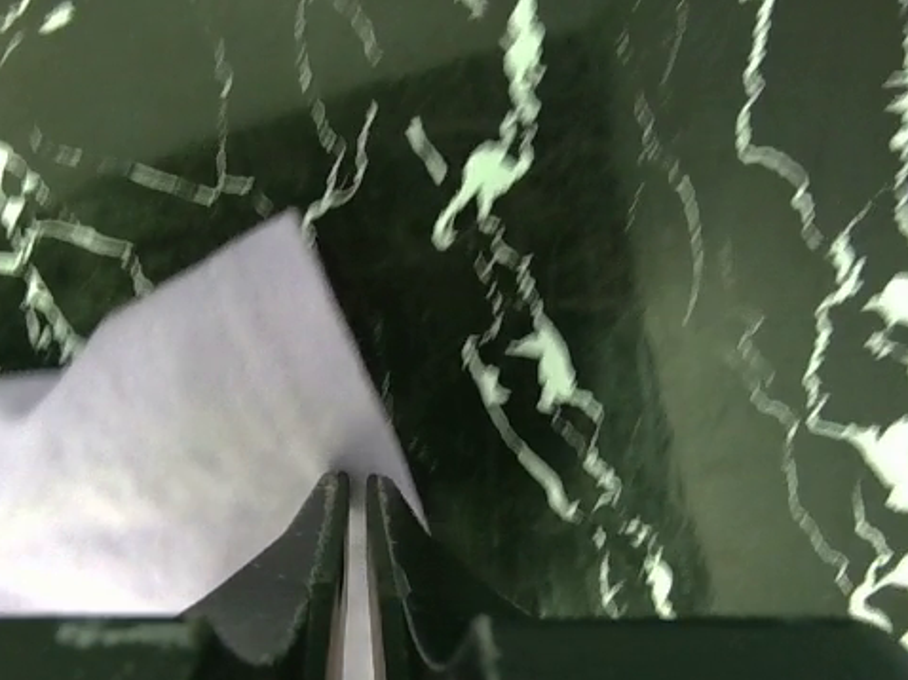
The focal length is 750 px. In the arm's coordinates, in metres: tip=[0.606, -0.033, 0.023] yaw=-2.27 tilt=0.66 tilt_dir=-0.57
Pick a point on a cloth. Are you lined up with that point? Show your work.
Cloth: at (113, 483)
Spot straight below the gripper: (354, 492)
Gap right in the picture ≈ -0.048 m
Gap up in the picture ≈ 0.003 m
Picture right, in the arm's axes = (cos(yaw), sin(yaw)) = (cos(-2.27), sin(-2.27)) = (-0.644, -0.765)
Picture up, in the arm's axes = (-sin(yaw), cos(yaw)) = (0.765, -0.644)
Move = gap right × picture right + gap up × picture up = -0.048 × (-0.644, -0.765) + 0.003 × (0.765, -0.644) = (0.033, 0.035) m
New position = tip + move = (0.606, -0.033) + (0.033, 0.035) = (0.639, 0.002) m
Length of the move = √(0.033² + 0.035²) = 0.048 m
Lined up (within 0.02 m)? 0.048 ≥ 0.02, so no
